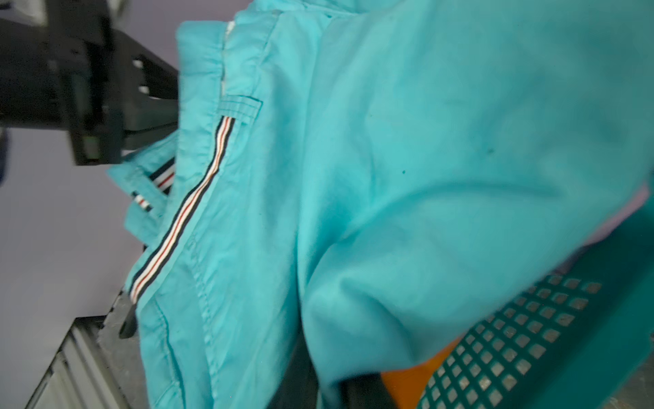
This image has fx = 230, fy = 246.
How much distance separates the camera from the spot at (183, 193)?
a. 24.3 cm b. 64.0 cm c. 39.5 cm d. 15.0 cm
d.
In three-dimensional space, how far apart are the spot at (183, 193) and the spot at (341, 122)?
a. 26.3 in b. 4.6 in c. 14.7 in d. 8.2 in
b.
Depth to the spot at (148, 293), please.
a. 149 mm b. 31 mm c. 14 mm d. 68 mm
a.
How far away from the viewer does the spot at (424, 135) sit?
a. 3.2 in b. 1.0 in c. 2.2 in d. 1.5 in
a.
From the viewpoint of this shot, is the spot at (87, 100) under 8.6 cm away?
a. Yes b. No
b.
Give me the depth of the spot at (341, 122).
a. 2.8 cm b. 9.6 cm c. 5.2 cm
b.
